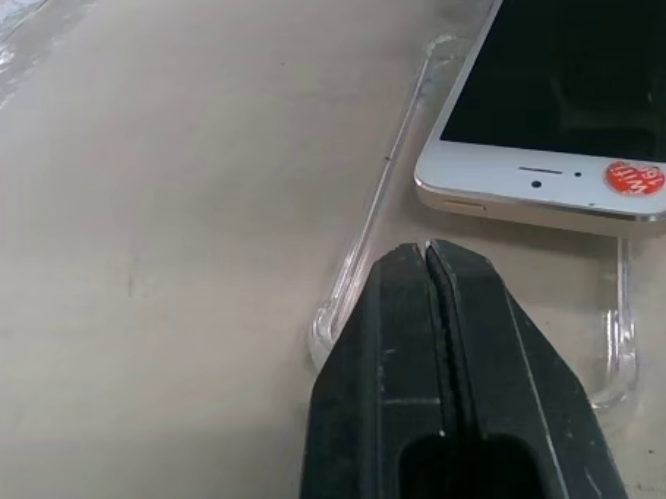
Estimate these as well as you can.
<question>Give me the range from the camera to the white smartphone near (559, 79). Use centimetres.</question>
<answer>about 14.0 cm</answer>
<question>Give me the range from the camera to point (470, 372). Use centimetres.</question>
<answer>about 6.3 cm</answer>
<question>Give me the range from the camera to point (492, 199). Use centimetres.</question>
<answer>about 11.9 cm</answer>
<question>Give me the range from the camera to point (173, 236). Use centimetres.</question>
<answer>about 14.8 cm</answer>
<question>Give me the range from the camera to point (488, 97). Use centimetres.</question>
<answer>about 14.0 cm</answer>
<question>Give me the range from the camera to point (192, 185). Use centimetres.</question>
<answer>about 16.0 cm</answer>
